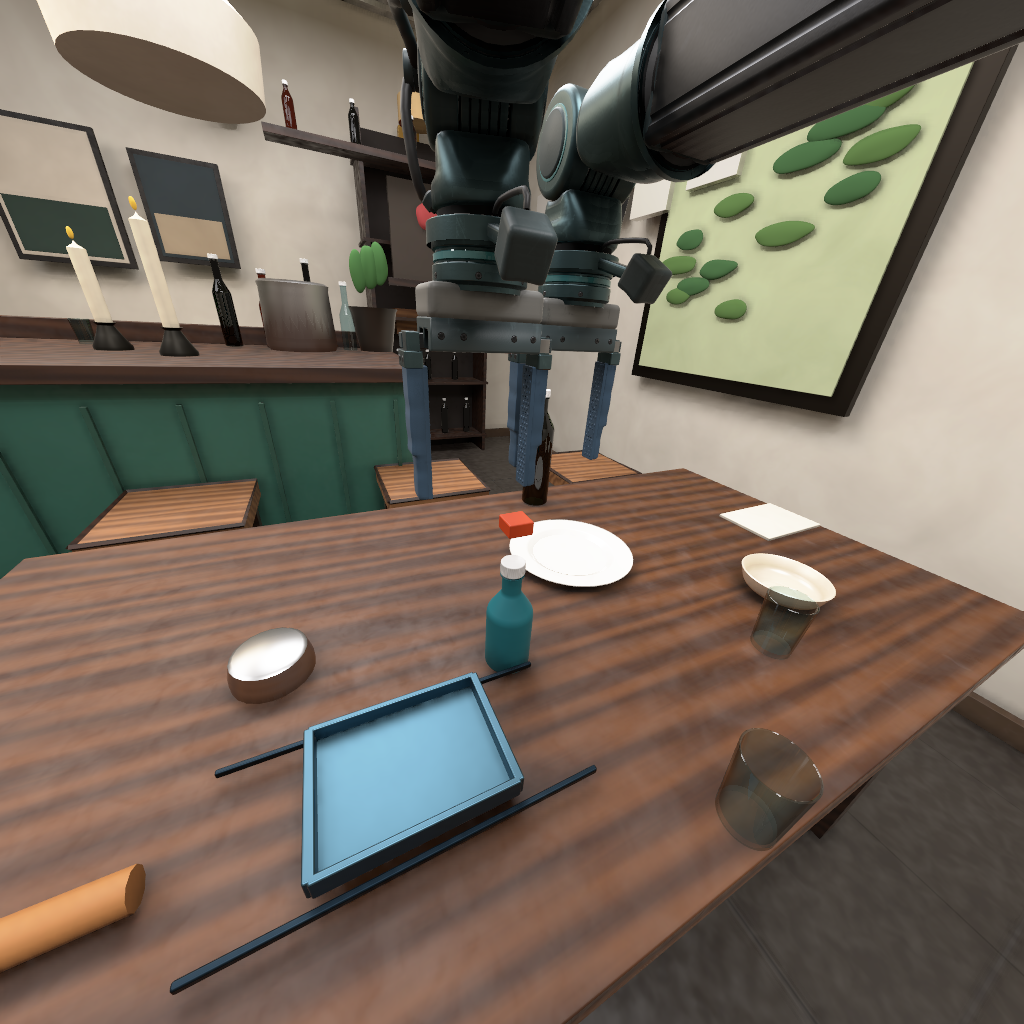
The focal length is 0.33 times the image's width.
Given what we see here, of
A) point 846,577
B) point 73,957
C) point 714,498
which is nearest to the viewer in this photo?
point 73,957

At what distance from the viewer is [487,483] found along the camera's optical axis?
3175mm

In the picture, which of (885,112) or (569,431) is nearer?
(885,112)

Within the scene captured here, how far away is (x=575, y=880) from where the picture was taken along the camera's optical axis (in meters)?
0.333

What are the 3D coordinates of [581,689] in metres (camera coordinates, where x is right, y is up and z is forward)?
(0.094, -0.241, 0.510)

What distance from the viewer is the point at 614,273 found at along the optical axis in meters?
0.284

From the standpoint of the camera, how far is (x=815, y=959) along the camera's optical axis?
0.831 m

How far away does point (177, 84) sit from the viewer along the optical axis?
1.378 meters

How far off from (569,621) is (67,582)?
859 millimetres

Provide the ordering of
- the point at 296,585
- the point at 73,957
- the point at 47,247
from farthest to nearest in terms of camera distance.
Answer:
the point at 47,247, the point at 296,585, the point at 73,957

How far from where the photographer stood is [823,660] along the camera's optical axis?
1.907 ft

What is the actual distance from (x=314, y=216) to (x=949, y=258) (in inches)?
151.38

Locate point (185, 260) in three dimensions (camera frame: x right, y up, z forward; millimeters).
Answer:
(-2366, 1823, 2718)

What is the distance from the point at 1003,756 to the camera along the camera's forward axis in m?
1.276

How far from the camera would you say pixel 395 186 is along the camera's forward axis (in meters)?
2.531

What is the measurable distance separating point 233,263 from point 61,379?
2.519 metres

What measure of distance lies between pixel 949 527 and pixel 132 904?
2231 millimetres

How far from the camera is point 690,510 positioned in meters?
1.050

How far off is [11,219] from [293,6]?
2284mm

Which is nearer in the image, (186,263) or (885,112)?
(885,112)

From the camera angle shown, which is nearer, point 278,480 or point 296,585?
point 296,585

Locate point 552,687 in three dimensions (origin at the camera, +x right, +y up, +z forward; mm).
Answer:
(55, -239, 510)

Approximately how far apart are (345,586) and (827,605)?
0.893 m
